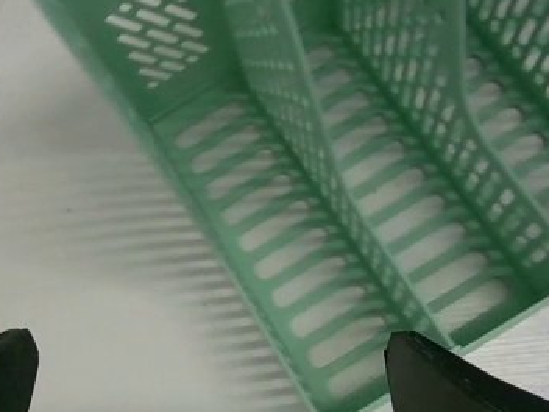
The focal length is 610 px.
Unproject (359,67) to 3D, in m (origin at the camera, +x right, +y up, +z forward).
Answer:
(0.061, 0.099, 0.461)

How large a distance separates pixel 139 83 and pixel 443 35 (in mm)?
190

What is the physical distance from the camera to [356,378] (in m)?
0.394

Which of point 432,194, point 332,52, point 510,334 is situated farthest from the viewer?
point 332,52

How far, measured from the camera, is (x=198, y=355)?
410 millimetres

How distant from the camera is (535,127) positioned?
17.07 inches

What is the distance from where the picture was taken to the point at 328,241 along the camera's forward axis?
42.4 cm

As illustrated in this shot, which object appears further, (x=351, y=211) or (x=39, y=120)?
(x=39, y=120)

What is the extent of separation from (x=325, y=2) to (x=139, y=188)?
0.187 meters

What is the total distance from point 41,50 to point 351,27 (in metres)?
0.252

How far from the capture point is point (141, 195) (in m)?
0.453

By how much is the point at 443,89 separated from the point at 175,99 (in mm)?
188

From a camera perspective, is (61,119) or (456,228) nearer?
(456,228)

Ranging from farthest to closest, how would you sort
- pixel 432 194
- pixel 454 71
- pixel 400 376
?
1. pixel 432 194
2. pixel 454 71
3. pixel 400 376

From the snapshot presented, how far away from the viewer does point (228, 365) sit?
1.330ft

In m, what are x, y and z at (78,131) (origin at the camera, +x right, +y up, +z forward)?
(-0.153, 0.057, 0.476)

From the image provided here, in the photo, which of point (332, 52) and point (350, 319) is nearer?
point (350, 319)

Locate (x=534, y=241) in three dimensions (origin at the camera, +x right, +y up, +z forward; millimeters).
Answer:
(148, -21, 357)

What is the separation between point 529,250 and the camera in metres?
0.371

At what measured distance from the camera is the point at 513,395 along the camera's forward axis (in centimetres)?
9.9

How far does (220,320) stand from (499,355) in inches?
7.24

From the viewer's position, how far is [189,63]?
1.374 feet

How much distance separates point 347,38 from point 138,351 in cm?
27.1
